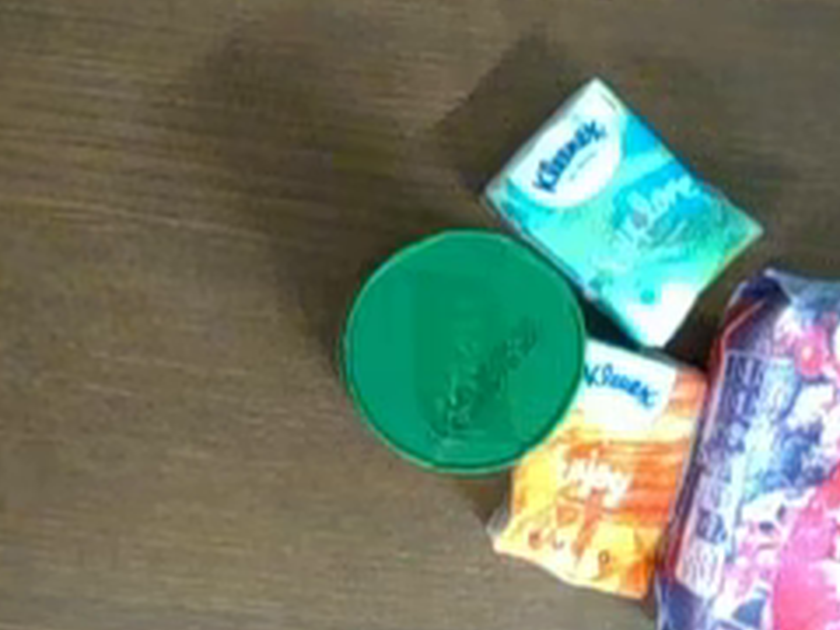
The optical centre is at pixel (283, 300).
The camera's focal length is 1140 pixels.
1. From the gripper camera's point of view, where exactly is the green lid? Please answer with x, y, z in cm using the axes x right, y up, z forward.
(5.0, -0.9, 31.0)
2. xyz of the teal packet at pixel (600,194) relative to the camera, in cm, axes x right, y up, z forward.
(10.0, 3.4, 36.0)
